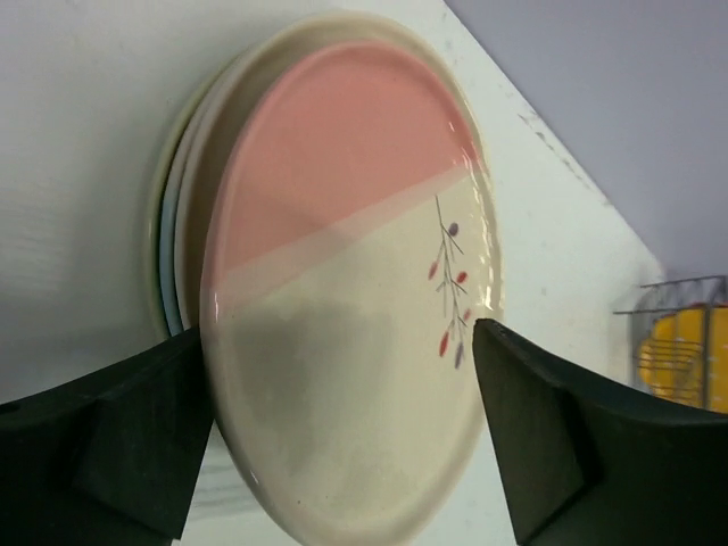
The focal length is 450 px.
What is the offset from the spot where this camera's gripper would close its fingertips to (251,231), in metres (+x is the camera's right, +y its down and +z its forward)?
(-0.030, -0.031, -0.012)

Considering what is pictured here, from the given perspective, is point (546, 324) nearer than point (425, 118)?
No

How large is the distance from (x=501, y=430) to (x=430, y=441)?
11.4 centimetres

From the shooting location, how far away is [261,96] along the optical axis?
143 millimetres

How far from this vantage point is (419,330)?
212 mm

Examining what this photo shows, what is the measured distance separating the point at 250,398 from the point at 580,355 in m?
0.493

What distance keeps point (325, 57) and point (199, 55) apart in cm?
5.4

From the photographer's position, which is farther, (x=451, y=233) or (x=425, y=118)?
(x=451, y=233)

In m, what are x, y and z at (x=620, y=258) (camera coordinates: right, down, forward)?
(0.369, -0.030, 0.642)

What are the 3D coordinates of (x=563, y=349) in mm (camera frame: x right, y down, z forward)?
(221, 79, 497)

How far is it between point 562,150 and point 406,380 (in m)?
0.367

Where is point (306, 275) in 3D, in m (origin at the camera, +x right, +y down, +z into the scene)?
(-0.021, -0.001, 0.157)

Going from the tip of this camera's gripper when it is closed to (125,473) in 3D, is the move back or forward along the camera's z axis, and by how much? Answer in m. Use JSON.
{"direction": "back", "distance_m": 0.063}

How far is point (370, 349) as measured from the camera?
187 millimetres

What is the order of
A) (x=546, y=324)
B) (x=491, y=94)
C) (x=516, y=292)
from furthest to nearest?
1. (x=546, y=324)
2. (x=516, y=292)
3. (x=491, y=94)

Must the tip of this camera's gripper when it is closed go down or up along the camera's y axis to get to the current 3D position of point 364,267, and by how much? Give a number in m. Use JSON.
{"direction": "up", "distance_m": 0.021}

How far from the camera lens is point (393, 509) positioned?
19.6cm

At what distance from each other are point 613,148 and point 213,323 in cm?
47.7

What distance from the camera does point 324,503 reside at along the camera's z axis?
16.2cm

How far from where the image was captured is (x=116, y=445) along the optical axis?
8.3 centimetres

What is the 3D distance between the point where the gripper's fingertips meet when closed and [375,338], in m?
0.041

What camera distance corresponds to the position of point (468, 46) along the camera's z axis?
0.322 metres

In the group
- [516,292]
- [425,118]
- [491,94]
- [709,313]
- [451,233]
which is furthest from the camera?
[709,313]

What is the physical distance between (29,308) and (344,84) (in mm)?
132

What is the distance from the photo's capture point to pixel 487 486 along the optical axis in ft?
1.209

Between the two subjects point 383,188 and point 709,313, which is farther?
point 709,313

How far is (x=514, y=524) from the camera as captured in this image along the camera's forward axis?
0.110 m
